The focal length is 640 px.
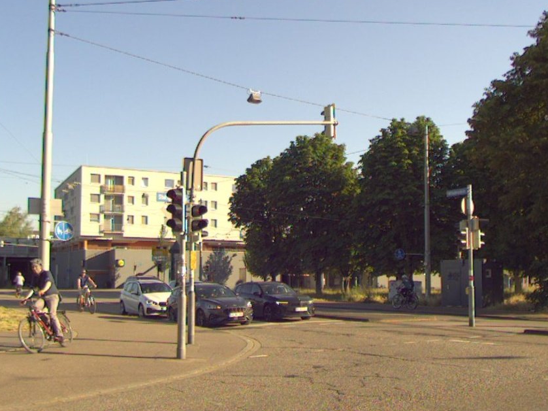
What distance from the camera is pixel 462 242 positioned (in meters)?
20.0

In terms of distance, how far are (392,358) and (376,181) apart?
1538 inches

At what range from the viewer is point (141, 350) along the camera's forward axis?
12.5 meters

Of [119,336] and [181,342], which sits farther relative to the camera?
[119,336]

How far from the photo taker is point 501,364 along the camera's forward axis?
10.4 m

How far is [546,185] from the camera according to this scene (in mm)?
33890

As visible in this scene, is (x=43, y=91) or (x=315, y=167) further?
(x=315, y=167)

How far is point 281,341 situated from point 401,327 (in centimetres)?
477

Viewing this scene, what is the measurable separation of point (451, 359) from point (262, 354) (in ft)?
11.7

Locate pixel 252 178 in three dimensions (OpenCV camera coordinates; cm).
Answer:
(-207, -245, 6084)

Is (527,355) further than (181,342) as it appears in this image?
No

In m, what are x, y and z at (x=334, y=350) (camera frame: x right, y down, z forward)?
(1.21, 2.80, 12.83)

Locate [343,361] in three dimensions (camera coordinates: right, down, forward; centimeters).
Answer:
(124, 266, 1131)

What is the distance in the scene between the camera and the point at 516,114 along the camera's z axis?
35133mm

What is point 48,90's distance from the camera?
20230 millimetres

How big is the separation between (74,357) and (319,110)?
31.3 feet

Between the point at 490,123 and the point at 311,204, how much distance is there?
2103 centimetres

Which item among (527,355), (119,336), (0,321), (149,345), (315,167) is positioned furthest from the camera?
(315,167)

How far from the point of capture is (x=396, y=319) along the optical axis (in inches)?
841

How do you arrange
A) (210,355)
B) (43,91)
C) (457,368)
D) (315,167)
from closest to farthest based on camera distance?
(457,368), (210,355), (43,91), (315,167)

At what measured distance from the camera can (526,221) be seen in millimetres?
34204

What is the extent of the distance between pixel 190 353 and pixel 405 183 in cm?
3710

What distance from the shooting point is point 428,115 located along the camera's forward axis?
50968mm
